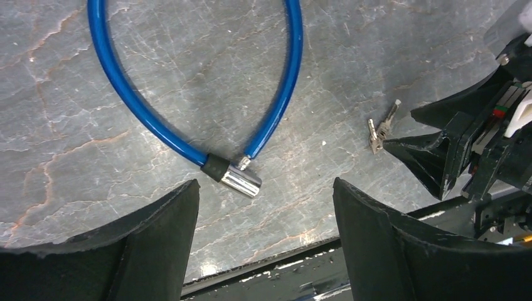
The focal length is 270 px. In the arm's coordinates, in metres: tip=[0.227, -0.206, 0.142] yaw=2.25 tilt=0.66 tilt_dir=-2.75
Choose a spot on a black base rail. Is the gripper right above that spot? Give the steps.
Black base rail: pixel (295, 276)
Spot straight below the gripper: (239, 137)
Gap right in the image: about 0.066 m
Gap up in the image: about -0.183 m
Image right, in the arm's axes = (cos(yaw), sin(yaw)) = (cos(2.25), sin(2.25)) = (-0.628, 0.778)
Image up, in the arm's axes = (-sin(yaw), cos(yaw)) = (-0.778, -0.628)
Move = gap right * image right + gap up * image up = 0.066 * (-0.628, 0.778) + (-0.183) * (-0.778, -0.628) = (0.101, 0.166) m
Goal = tip + move = (0.227, -0.206) + (0.101, 0.166) = (0.328, -0.040) m
Distance to move = sqrt(0.101^2 + 0.166^2) = 0.194 m
Lined up (within 0.02 m)? 0.194 >= 0.02, so no
